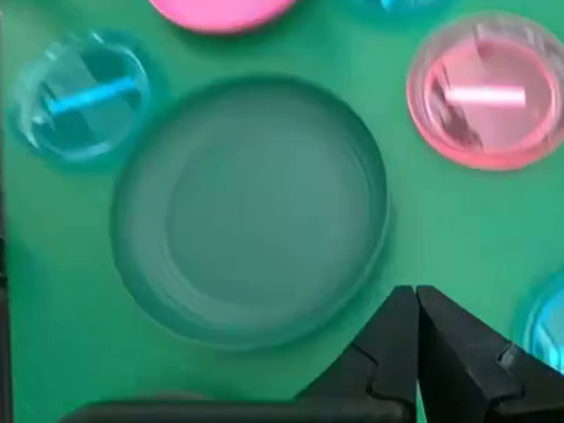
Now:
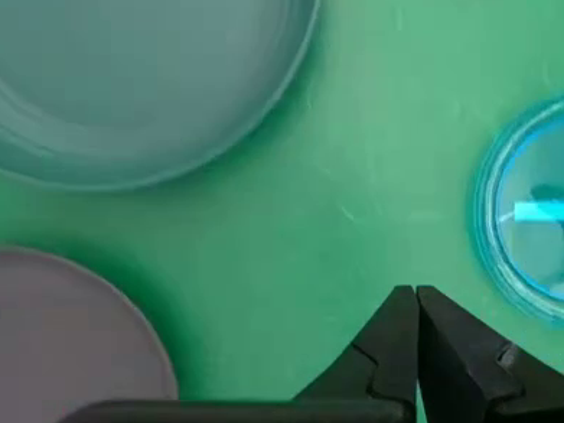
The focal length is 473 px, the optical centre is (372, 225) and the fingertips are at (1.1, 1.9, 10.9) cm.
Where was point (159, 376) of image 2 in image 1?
out of view
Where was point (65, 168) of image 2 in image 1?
[216, 333]
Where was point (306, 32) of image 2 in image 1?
[382, 232]
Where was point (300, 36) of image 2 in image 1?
[378, 235]
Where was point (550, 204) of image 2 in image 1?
out of view
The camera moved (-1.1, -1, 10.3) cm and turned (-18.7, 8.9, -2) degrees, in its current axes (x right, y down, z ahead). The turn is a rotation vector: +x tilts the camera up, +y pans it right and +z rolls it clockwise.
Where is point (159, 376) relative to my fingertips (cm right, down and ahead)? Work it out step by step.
Match in image 1: out of view, so can't triangulate
Depth ≈ 26.9 cm
Right of the camera = (x - centre x) × depth / focal length = (159 - 372) × 26.9 / 473 = -12.1 cm
Down from the camera = (y - centre y) × depth / focal length = (376 - 225) × 26.9 / 473 = 8.6 cm
From the fingertips = (right, down, depth) - fingertips = (-12.1, 8.6, 26.9) - (1.1, 1.9, 10.9) = (-13.2, 6.7, 16.0) cm
Between the fingers? no
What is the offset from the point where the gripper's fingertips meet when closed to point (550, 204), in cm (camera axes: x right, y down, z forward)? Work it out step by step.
Match in image 1: out of view, so can't triangulate
Depth ≈ 29.0 cm
Right of the camera = (x - centre x) × depth / focal length = (550 - 372) × 29.0 / 473 = 10.9 cm
Down from the camera = (y - centre y) × depth / focal length = (204 - 225) × 29.0 / 473 = -1.3 cm
From the fingertips = (right, down, depth) - fingertips = (10.9, -1.3, 29.0) - (1.1, 1.9, 10.9) = (9.8, -3.2, 18.1) cm
Between the fingers? no
